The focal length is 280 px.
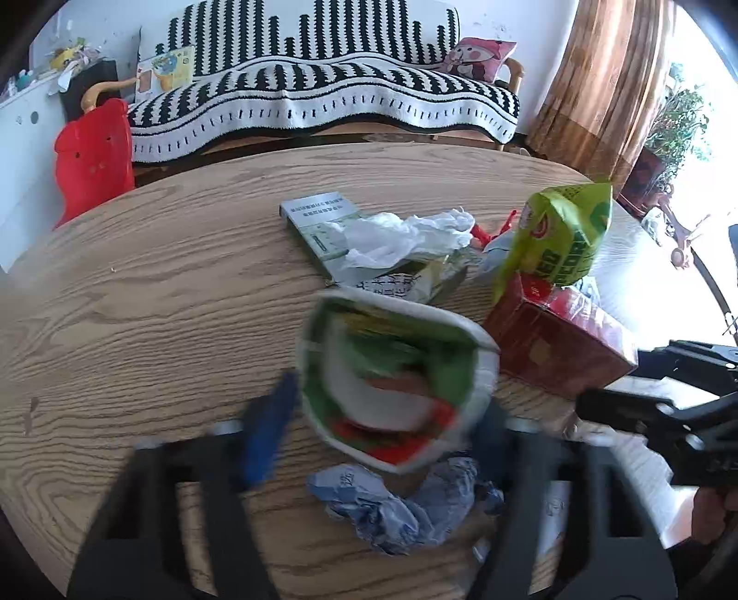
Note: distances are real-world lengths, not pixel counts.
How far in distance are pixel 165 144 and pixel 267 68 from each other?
1.373ft

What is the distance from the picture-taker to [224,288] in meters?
0.177

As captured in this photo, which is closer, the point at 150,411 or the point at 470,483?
the point at 470,483

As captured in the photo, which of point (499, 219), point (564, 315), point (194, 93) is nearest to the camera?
point (564, 315)

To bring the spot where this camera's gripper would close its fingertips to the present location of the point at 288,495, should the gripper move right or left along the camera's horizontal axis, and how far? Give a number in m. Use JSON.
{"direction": "left", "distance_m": 0.039}

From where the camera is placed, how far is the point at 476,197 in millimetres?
280

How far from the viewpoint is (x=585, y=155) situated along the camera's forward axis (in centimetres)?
140.8

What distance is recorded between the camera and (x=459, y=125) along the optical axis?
84.8cm

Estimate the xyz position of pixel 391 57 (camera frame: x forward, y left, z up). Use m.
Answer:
(0.959, -0.101, 1.128)

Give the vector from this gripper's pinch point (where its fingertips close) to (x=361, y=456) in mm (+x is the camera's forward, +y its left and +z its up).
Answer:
(-33, 3, -26)

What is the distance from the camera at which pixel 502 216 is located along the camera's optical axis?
26.4 cm

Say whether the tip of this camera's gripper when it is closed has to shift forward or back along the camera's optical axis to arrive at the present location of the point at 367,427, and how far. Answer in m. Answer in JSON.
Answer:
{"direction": "back", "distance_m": 0.032}

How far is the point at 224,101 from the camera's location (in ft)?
1.934

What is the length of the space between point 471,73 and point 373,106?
0.529 metres

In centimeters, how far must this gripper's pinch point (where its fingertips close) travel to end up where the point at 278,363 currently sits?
5.4

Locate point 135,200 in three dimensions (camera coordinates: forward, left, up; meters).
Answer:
(0.239, 0.282, 0.120)

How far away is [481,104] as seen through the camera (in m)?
0.793

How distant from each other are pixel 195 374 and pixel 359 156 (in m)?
0.289

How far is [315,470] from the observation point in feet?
0.384

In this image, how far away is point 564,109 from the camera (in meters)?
1.343

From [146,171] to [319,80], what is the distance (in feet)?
2.017

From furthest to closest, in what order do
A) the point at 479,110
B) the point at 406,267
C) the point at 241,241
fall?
1. the point at 479,110
2. the point at 241,241
3. the point at 406,267

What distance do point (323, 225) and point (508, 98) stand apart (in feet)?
3.675

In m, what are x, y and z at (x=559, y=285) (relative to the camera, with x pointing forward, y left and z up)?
(0.128, -0.102, 0.008)

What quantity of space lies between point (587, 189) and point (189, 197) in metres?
0.341

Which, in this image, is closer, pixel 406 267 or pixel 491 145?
pixel 406 267

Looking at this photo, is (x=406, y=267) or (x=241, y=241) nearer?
(x=406, y=267)
